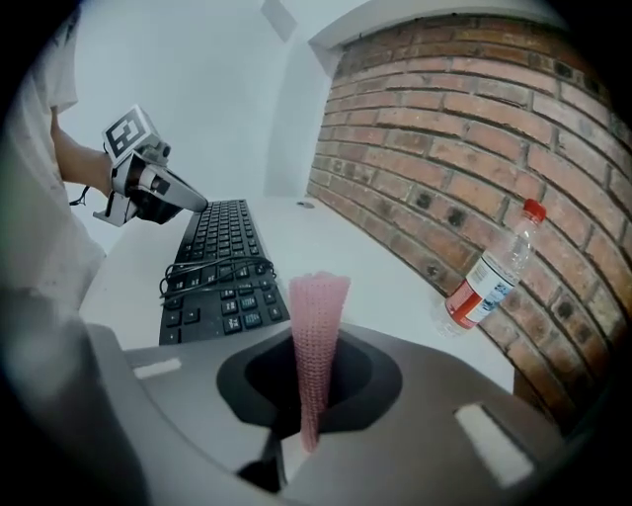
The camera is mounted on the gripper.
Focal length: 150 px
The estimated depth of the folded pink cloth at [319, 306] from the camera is 7.3 cm.
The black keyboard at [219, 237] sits 21.5 cm from the camera.
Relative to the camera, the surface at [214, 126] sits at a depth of 39.8 cm.
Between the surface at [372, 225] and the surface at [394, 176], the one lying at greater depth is the surface at [372, 225].
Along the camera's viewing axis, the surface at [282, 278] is 21.5 cm out.
